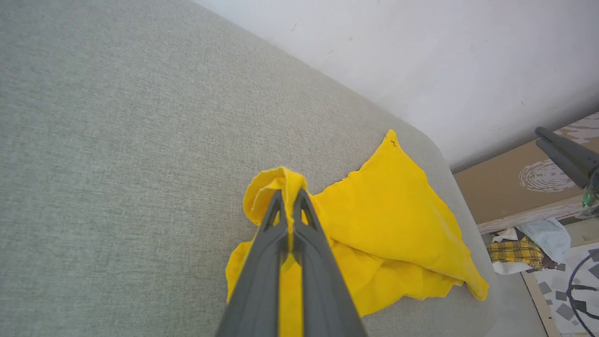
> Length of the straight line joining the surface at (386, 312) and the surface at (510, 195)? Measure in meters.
0.96 meters.
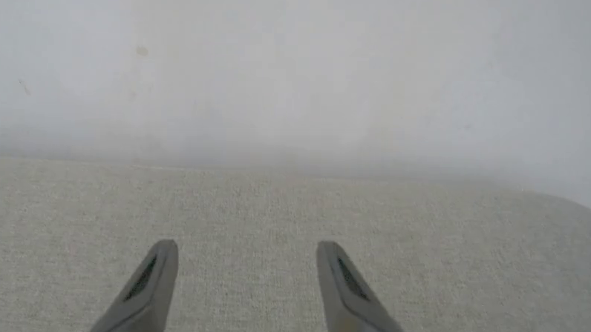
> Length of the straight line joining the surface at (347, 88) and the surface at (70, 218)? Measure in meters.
0.26 meters.
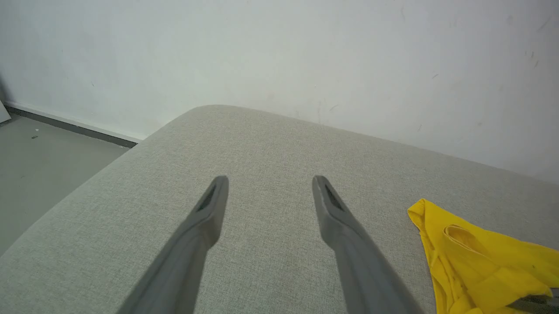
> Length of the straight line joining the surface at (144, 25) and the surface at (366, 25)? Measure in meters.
0.61 meters.
